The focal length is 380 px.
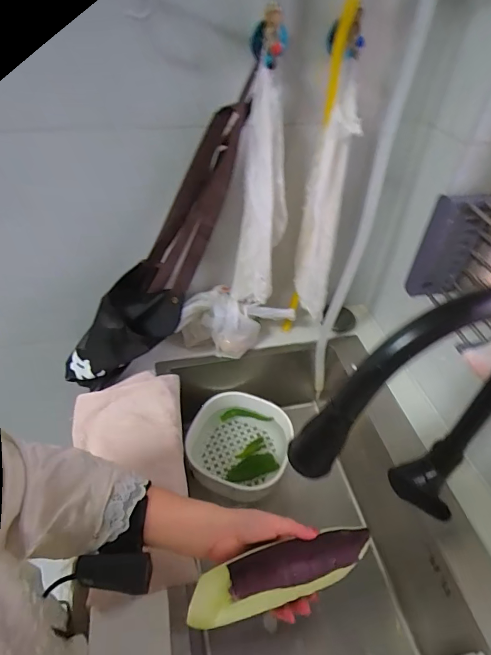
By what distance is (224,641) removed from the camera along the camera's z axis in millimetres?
779

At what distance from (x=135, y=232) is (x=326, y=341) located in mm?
457

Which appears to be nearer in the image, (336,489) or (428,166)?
(428,166)

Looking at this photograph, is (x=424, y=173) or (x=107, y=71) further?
(x=424, y=173)

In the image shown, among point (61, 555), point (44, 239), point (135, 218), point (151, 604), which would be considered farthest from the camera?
point (44, 239)

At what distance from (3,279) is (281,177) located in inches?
29.48

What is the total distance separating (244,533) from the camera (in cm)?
39.7

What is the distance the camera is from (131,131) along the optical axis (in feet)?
1.686

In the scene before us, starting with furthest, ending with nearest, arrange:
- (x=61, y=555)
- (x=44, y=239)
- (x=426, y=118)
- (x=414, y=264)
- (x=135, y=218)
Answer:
(x=44, y=239), (x=135, y=218), (x=414, y=264), (x=426, y=118), (x=61, y=555)

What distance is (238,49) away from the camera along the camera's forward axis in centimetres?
40.5

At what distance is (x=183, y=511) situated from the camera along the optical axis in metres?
0.390

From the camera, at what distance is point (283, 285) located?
812 mm

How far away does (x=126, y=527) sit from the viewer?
0.359 metres

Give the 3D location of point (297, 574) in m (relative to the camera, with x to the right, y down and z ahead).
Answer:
(0.053, 0.247, 0.378)

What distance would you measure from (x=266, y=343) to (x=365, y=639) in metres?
0.592

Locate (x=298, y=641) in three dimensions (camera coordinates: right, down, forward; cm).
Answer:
(10.7, 63.1, 76.1)

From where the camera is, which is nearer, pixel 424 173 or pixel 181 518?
pixel 181 518

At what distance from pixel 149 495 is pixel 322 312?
0.468 m

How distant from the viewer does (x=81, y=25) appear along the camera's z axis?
0.343 meters

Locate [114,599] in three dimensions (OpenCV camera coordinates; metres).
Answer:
(-0.162, 0.334, 0.464)

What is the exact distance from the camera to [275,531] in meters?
0.403

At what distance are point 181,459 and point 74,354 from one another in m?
0.248

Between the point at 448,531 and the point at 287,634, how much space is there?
0.395 m
